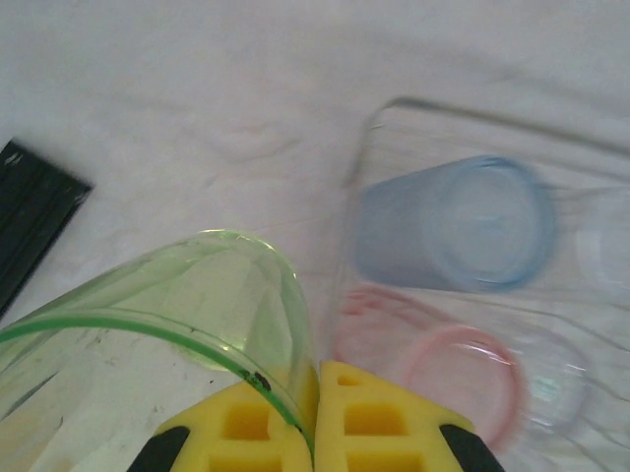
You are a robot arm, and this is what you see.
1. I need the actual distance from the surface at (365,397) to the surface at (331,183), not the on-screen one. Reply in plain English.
A straight line from the surface at (365,397) to the surface at (331,183) would be 27.7 centimetres long.
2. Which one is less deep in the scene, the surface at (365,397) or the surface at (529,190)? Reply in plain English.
Measured from the camera, the closer of the surface at (365,397) and the surface at (529,190) is the surface at (365,397).
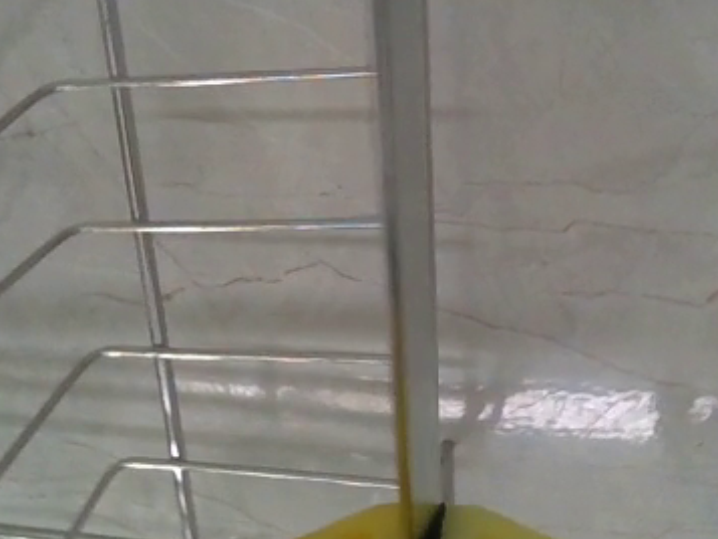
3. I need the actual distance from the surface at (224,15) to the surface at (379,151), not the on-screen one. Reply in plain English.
A straight line from the surface at (224,15) to the surface at (379,151) would be 4.7 centimetres long.
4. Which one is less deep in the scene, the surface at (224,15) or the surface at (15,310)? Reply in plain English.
Measured from the camera, the closer of the surface at (224,15) and the surface at (15,310) is the surface at (224,15).
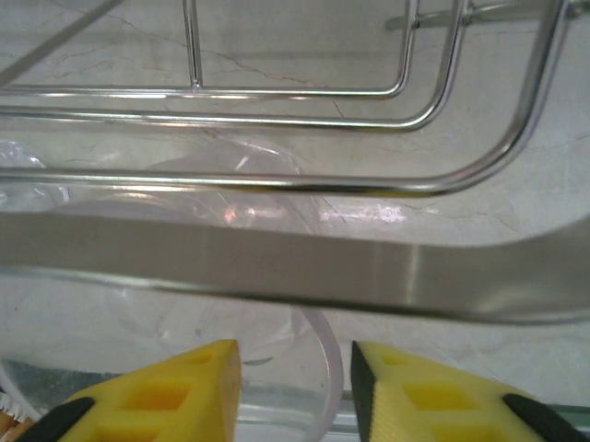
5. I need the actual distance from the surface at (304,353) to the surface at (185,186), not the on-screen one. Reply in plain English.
A straight line from the surface at (304,353) to the surface at (185,186) would be 10.2 centimetres long.
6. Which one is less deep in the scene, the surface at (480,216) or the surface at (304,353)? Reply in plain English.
Measured from the camera, the closer of the surface at (480,216) and the surface at (304,353) is the surface at (480,216).
